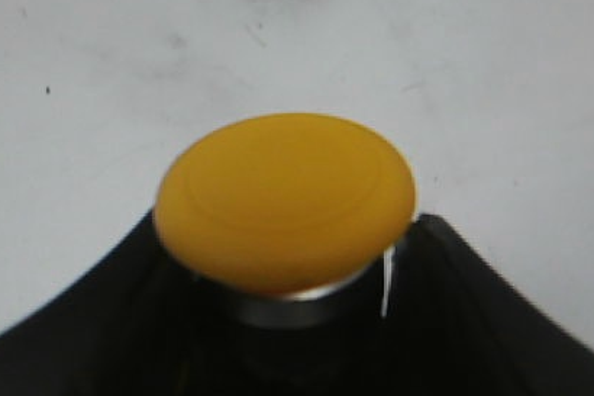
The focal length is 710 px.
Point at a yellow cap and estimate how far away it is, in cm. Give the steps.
Position in the image: (281, 203)
Opposite edges: (159, 234), (410, 171)
Size in pixels = √((410 − 159)² + (234 − 171)²) = 259 px
Real size ≈ 3.9 cm
Depth = focal length × real size ÷ size in pixels = 710 × 3.9 ÷ 259 = 10.7 cm
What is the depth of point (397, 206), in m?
0.106
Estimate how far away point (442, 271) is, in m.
0.100
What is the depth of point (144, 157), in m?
0.250
